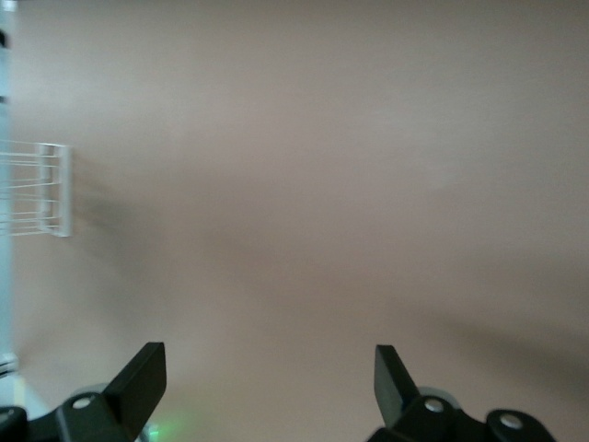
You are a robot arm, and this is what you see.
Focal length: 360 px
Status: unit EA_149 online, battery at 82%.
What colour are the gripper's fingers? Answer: The gripper's fingers are black.
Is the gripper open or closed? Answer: The gripper is open.
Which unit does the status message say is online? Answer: The unit online is EA_149.
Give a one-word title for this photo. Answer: Gripper
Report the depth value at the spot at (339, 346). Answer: 19.6 in
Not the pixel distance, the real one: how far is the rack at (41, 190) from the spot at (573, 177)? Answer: 44.5 in
